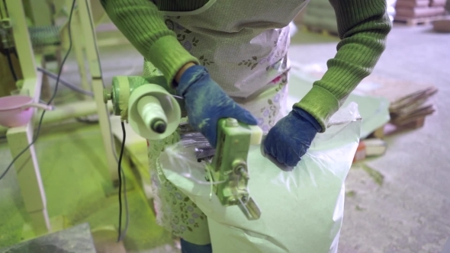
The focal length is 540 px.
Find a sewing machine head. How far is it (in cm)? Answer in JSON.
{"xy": [216, 160], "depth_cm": 111.2}
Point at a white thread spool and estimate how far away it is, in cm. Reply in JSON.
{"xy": [152, 113], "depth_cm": 103.9}
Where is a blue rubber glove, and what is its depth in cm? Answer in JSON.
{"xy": [208, 103], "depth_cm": 108.6}
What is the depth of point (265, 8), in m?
1.328
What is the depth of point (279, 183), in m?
1.289
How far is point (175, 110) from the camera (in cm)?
112.2
